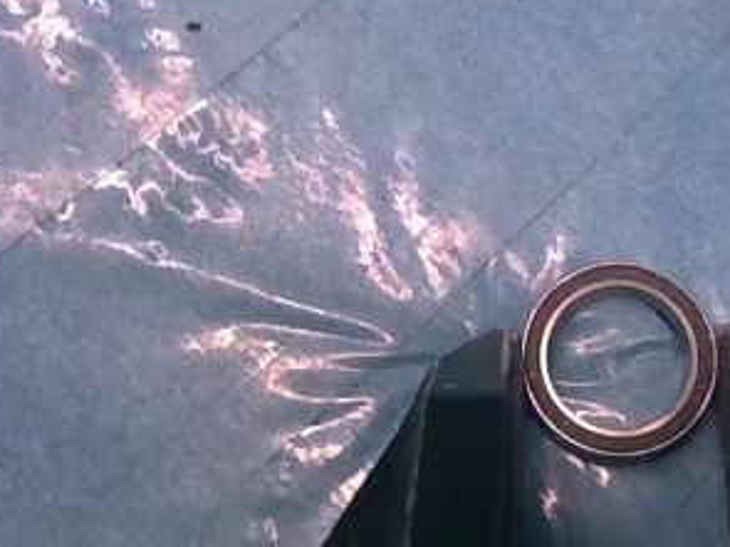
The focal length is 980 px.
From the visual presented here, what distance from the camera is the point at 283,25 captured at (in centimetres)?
12.2

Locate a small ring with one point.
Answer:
(617, 362)

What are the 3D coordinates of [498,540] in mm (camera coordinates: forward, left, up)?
(69, -9, -19)

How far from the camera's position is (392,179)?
0.11 metres

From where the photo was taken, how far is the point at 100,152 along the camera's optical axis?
4.64 inches

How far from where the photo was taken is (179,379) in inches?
4.21

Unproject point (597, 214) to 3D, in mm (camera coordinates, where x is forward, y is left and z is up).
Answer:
(110, -27, 7)

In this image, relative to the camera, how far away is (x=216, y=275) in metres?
0.11

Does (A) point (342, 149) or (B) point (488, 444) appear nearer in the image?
(B) point (488, 444)

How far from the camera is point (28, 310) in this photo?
111mm

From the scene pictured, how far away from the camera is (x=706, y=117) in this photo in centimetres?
11.3

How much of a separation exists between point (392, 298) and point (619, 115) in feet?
0.12

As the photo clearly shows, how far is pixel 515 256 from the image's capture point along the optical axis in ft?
0.36

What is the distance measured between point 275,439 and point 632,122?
0.06 m

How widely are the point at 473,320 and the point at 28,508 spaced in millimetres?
49

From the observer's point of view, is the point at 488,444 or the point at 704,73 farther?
the point at 704,73
